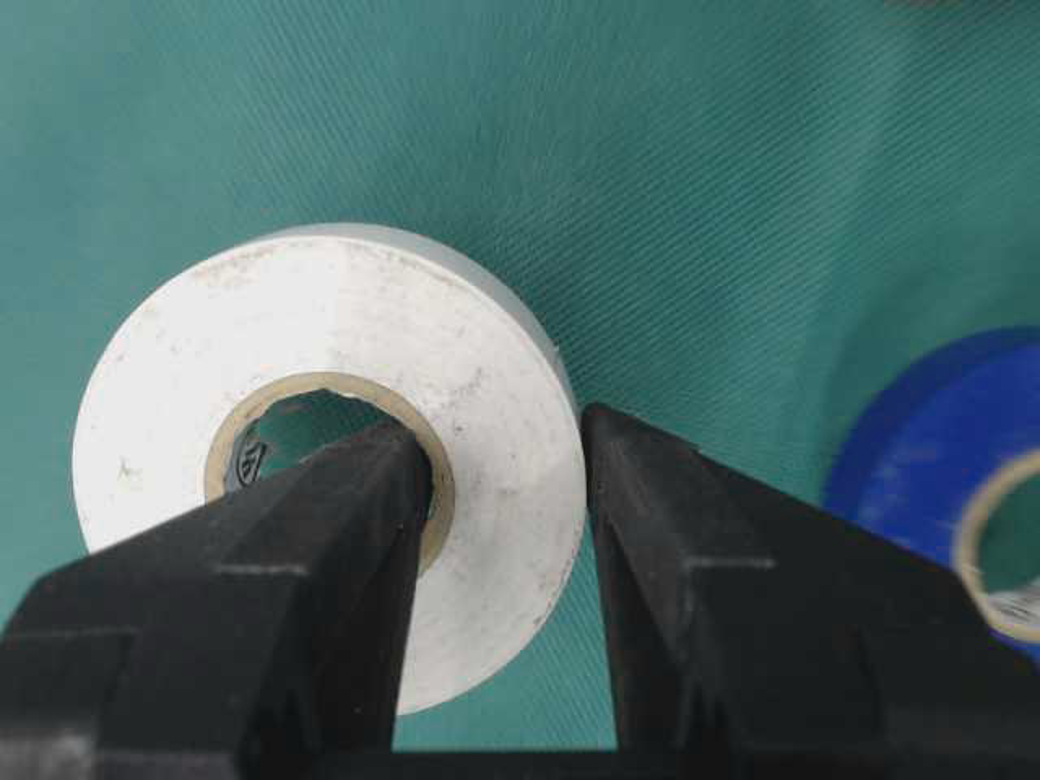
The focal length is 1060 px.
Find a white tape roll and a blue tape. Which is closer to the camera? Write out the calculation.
White tape roll: at (369, 312), depth ≈ 13.9 cm
Blue tape: at (959, 415), depth ≈ 18.3 cm
Comparison: 13.9 < 18.3
Answer: white tape roll
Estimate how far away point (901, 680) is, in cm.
7.8
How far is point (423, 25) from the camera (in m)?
0.18
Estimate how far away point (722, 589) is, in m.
0.09
